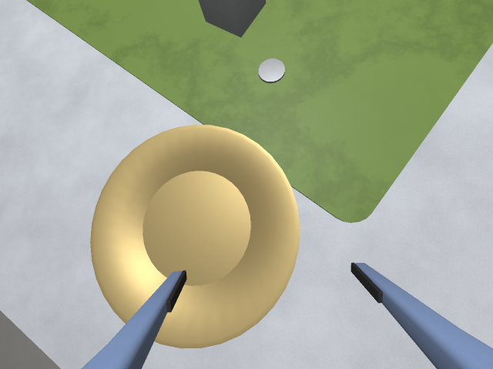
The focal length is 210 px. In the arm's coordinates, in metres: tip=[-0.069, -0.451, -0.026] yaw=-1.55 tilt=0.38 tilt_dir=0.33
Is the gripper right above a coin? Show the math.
Coin: at (271, 71)
Going straight down, the gripper lands at: (268, 269)
Gap right in the picture ≈ 0.012 m
Gap up in the picture ≈ 0.154 m
Picture right, in the arm's axes = (cos(yaw), sin(yaw)) = (cos(-1.55), sin(-1.55)) = (0.021, -1.000)
Picture up, in the arm's axes = (-sin(yaw), cos(yaw)) = (1.000, 0.021)
Move = gap right × picture right + gap up × picture up = 0.012 × (0.021, -1.000) + 0.154 × (1.000, 0.021) = (0.154, -0.009) m
New position = tip + move = (-0.069, -0.451) + (0.154, -0.009) = (0.085, -0.460) m
Distance to move = √(0.154² + (-0.009)²) = 0.154 m
Lined up (within 0.02 m)? 0.154 ≥ 0.02, so no
